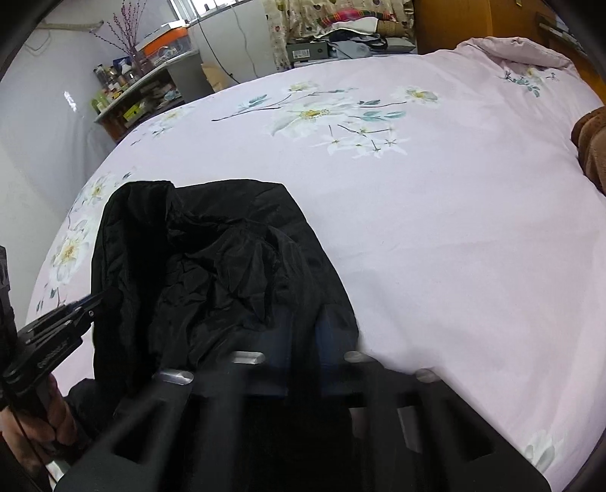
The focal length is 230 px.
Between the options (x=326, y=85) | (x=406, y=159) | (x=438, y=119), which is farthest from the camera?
(x=326, y=85)

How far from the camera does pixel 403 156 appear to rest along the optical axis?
250 mm

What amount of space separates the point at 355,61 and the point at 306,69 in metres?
0.159

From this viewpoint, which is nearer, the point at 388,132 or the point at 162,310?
the point at 162,310

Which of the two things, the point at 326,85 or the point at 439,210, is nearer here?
the point at 439,210

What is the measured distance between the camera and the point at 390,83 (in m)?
0.385

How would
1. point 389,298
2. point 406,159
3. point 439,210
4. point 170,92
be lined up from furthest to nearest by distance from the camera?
1. point 170,92
2. point 406,159
3. point 439,210
4. point 389,298

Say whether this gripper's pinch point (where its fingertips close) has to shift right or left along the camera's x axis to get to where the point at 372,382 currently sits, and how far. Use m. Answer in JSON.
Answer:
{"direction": "right", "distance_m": 0.022}

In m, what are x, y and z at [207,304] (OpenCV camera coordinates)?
(-0.079, 0.043, 0.183)

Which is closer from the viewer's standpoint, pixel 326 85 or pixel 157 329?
pixel 157 329

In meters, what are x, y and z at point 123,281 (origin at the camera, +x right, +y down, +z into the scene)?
(-0.160, 0.025, 0.165)

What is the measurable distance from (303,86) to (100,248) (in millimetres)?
539

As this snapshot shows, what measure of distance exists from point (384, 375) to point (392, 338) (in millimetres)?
100

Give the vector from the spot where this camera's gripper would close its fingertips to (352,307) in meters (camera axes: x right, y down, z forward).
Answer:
(0.040, 0.005, 0.048)

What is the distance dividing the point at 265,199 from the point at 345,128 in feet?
0.628

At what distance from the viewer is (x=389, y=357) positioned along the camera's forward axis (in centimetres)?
14.9

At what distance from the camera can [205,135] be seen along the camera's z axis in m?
0.421

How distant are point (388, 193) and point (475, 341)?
165mm

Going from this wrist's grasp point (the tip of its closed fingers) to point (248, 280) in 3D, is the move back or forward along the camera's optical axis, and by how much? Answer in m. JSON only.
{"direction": "forward", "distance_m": 0.053}

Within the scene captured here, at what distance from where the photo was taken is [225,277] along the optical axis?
7.59 inches

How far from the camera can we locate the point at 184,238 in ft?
0.676

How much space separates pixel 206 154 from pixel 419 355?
42.1cm

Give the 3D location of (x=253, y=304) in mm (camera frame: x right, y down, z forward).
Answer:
(-35, 38, 169)

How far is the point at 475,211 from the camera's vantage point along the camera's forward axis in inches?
7.34

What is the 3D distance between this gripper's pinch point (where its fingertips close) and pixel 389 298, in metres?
0.081

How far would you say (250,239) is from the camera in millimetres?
198

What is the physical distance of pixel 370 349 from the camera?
157mm
